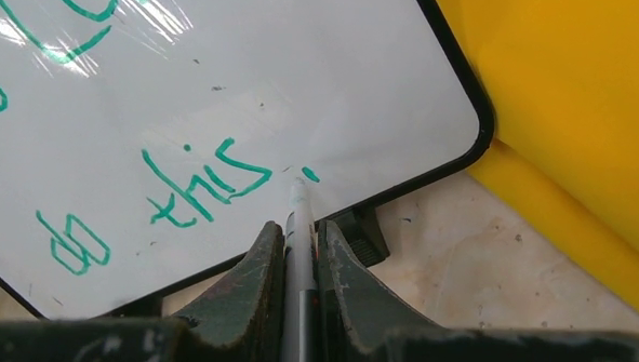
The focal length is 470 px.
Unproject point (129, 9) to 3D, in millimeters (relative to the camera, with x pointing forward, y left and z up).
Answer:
(183, 76, 69)

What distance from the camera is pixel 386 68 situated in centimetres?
17.9

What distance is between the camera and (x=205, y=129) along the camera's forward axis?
0.21 meters

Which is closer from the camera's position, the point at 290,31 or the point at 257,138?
the point at 290,31

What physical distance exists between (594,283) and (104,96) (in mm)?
224

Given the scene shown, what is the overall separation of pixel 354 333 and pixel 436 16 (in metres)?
0.13

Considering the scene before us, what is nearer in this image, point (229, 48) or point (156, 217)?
point (229, 48)

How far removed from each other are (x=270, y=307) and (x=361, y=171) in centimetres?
12.3

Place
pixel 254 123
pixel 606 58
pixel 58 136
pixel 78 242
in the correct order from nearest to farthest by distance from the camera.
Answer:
1. pixel 606 58
2. pixel 254 123
3. pixel 58 136
4. pixel 78 242

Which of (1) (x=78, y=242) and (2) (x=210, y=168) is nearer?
(2) (x=210, y=168)

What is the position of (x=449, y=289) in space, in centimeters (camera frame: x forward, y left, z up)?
(21.9, -6.0, -5.0)

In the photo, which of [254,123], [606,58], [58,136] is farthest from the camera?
[58,136]

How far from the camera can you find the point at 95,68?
200mm

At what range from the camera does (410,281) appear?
0.23 metres

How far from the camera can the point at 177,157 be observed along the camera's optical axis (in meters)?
0.22

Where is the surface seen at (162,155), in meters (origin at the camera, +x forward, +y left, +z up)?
(0.218, 0.073, 0.012)

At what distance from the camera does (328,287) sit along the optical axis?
0.302 feet

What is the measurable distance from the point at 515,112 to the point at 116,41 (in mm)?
163

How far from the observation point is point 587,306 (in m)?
0.19

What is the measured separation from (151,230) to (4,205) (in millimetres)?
87

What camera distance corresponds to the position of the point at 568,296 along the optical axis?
196 millimetres

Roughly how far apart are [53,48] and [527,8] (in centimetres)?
19.8

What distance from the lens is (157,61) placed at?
19.3cm
